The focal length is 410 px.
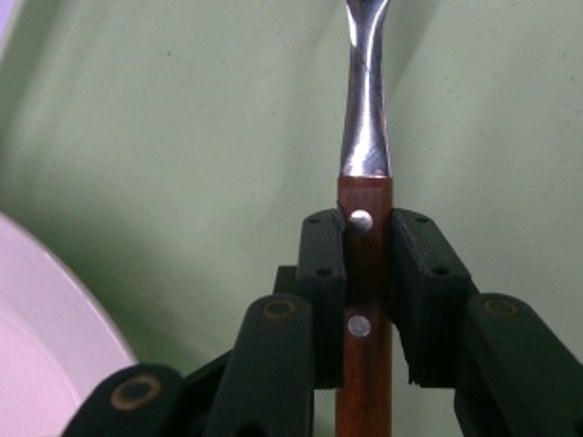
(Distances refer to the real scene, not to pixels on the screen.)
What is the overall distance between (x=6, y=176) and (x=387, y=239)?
0.479ft

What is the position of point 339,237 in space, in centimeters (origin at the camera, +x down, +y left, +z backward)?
(0.4, -1.0, -8.7)

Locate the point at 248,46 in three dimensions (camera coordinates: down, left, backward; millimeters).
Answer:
(-60, 14, -145)

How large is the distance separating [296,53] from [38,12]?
9.2cm

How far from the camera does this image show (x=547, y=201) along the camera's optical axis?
13.1 centimetres

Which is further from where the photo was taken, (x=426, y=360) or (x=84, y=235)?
(x=84, y=235)

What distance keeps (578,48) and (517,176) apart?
0.150 ft

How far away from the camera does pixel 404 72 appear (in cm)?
13.6

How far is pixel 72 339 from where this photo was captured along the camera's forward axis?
13.9cm

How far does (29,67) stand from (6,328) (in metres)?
0.096

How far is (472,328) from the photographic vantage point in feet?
0.209

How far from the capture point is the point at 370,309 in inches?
3.73

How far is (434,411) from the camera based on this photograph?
14.5cm

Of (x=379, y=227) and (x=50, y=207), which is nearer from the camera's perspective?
(x=379, y=227)

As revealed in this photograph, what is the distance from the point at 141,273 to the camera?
16.1 centimetres

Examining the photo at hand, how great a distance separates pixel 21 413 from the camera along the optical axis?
0.568 ft

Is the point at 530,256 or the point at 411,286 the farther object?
the point at 530,256

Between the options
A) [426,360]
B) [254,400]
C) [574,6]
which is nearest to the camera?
[254,400]

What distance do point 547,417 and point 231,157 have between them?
4.94 inches

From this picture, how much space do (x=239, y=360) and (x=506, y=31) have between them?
133 mm

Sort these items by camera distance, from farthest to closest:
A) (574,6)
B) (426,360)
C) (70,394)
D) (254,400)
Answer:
(70,394) → (574,6) → (426,360) → (254,400)

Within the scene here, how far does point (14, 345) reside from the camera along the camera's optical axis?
16.4cm

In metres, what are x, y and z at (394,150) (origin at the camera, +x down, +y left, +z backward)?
(-0.024, -0.036, -0.139)
